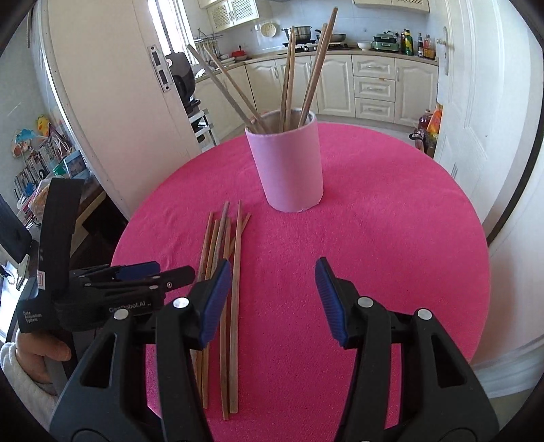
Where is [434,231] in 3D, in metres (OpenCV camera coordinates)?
(0.187, 0.025, 0.190)

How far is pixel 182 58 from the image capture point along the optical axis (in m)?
0.705

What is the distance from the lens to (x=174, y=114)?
1.525 feet

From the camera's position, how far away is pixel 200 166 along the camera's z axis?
404 millimetres

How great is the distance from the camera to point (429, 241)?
184 mm

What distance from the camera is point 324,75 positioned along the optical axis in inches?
66.42

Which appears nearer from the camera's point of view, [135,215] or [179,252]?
[179,252]

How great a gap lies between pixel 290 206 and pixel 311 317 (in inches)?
5.30

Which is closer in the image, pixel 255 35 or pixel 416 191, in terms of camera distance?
pixel 416 191

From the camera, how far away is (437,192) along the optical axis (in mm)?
228

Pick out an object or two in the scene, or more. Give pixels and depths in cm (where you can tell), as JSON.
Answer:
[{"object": "pink cylindrical holder", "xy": [289, 167], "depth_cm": 21.5}, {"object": "white door", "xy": [476, 119]}]

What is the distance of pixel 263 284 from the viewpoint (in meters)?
0.199

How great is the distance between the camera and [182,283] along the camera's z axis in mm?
173

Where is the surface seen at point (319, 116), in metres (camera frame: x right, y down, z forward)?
(0.497, -1.003, 2.062)

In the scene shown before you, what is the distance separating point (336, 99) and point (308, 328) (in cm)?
214.3

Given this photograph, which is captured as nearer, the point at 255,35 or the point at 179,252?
the point at 179,252

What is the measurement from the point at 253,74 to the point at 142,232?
2.331 m

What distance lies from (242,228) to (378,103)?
6.528ft
